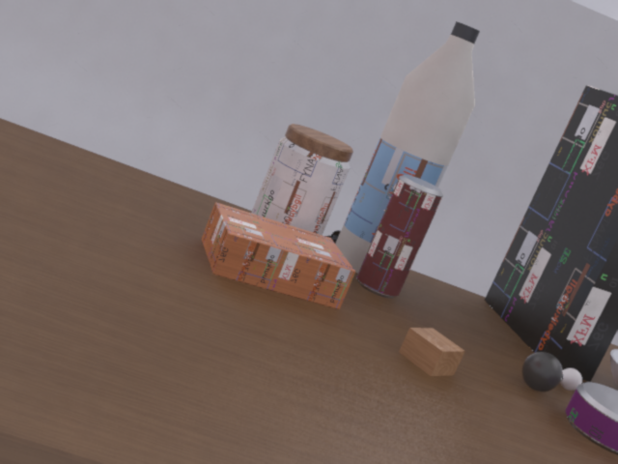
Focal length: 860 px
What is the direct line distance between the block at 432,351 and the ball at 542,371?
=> approx 5.2 inches
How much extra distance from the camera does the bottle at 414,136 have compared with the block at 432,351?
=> Around 7.4 inches, I think.
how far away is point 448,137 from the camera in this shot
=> It's about 38.9 inches away.
